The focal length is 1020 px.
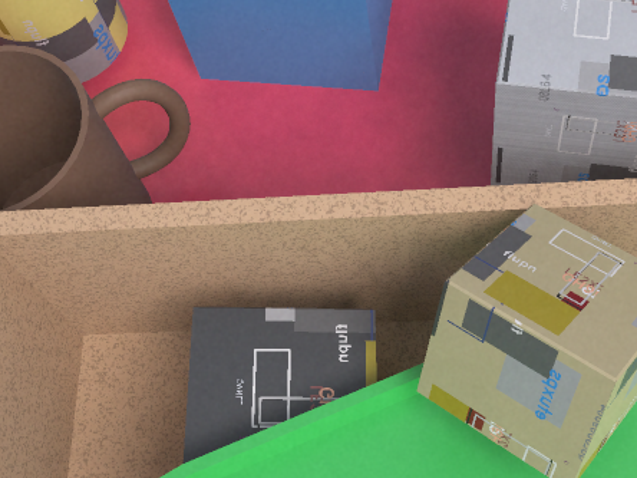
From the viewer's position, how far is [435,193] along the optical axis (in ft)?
1.250

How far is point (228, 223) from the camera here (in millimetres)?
387

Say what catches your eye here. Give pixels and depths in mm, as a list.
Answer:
- mug (22,138): 517 mm

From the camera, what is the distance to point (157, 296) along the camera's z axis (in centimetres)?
45.6

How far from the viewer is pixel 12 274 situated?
1.391 feet

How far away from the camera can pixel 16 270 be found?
1.405ft

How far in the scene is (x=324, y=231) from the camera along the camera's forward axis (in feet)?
1.289

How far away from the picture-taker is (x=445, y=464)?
0.379 m

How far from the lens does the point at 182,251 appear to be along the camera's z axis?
0.411 m

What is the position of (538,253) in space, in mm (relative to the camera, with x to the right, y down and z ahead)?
(76, 5, 351)
